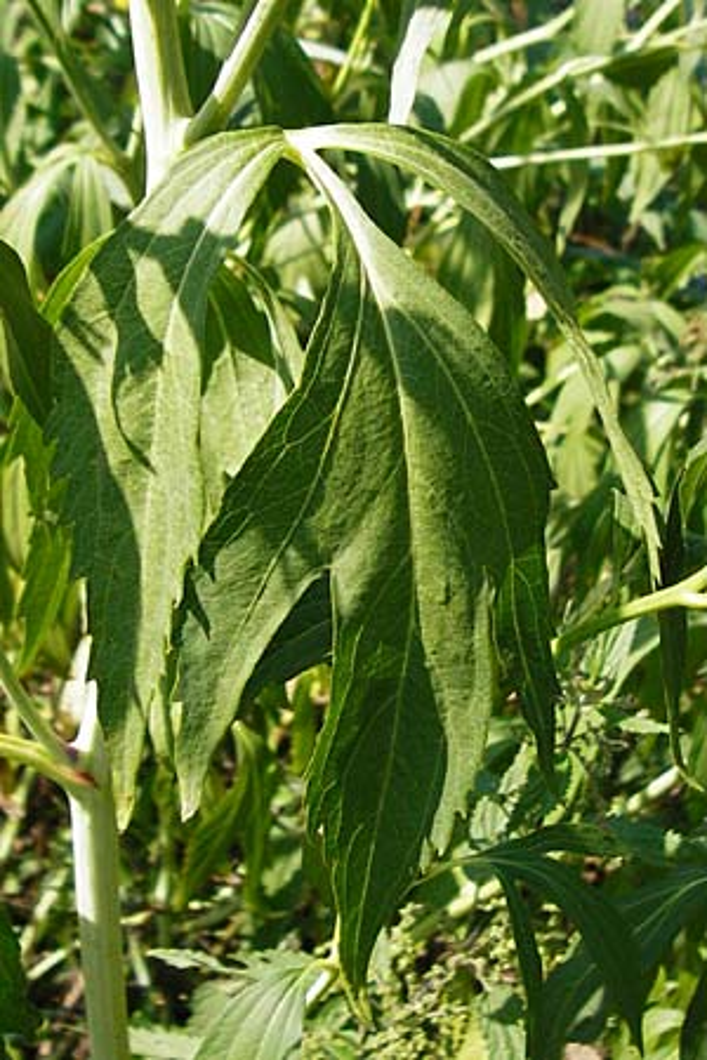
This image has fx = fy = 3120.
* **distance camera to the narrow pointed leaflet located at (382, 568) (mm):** 531
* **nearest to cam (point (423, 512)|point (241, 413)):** point (423, 512)
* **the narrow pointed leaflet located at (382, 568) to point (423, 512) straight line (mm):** 12
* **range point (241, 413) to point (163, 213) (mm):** 100
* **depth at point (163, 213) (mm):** 547
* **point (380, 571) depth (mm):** 531
